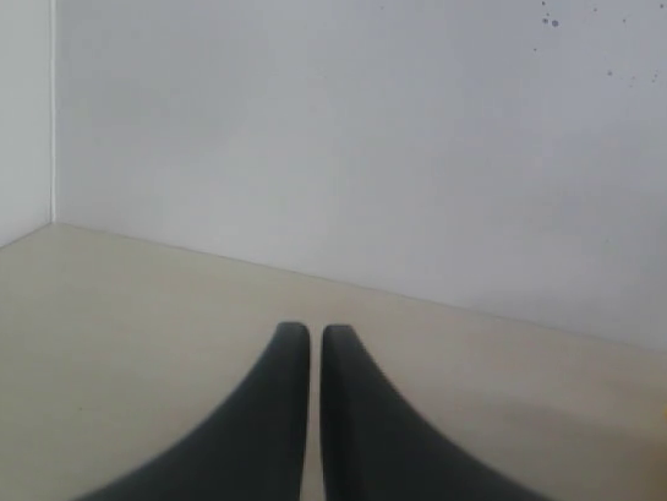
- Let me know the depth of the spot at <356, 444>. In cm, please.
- 7.3 cm.
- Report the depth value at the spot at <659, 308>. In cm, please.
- 54.6 cm.
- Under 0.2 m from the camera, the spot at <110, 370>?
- No.
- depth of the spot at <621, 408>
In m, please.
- 0.460 m.
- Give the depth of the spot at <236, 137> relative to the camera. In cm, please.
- 54.1 cm.
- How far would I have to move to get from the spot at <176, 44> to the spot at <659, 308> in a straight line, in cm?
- 48.4 cm.
